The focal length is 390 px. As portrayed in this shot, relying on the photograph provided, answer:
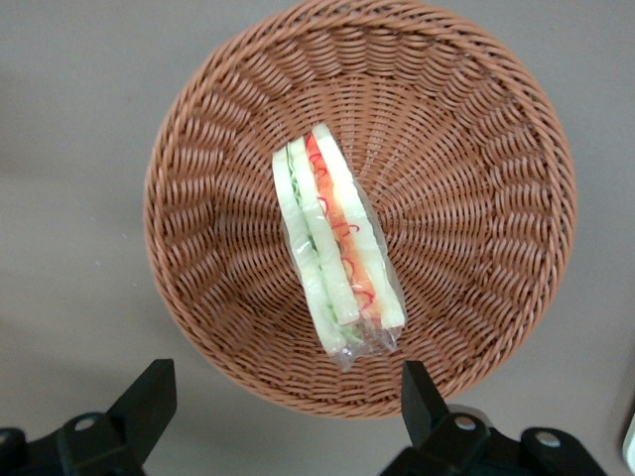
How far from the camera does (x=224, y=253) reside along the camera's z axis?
1.032 ft

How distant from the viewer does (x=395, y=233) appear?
0.30 m

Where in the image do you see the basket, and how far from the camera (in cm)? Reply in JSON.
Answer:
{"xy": [437, 188], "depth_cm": 29.1}

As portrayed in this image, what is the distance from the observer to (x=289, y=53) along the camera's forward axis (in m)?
0.25

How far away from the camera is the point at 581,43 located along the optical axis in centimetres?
27.9

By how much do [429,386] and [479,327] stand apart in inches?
7.56

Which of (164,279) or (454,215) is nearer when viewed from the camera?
(164,279)

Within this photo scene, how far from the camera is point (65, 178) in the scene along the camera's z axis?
0.31m

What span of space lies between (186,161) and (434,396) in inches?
8.76

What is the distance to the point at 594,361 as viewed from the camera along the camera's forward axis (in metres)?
0.34

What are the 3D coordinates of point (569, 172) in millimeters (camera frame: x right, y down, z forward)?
(160, -46, 246)

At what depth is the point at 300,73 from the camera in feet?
0.88

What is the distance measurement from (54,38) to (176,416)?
336 mm

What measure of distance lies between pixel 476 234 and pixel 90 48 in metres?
0.33

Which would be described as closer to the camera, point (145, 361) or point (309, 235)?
point (309, 235)

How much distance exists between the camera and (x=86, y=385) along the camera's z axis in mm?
361

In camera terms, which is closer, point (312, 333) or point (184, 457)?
point (312, 333)

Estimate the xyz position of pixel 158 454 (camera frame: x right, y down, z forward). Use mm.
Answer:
(-160, 209, 378)
